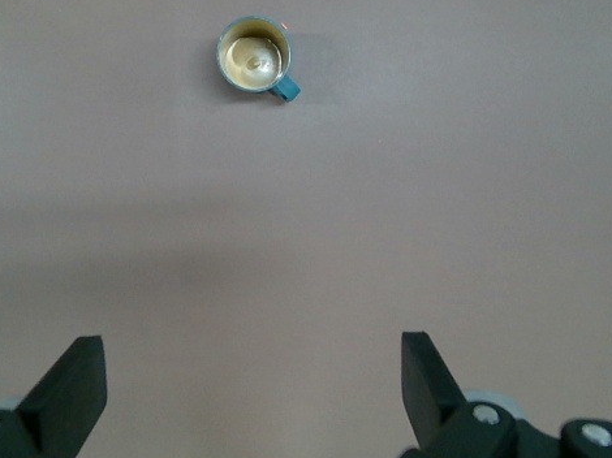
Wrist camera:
[request] What width must the gripper clear to close on the cup in millimeters? Return JSON.
[reply] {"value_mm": 88}
[request] Along the viewing direction, how far away is the cup in millimeters? Return JSON.
[reply] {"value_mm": 646}
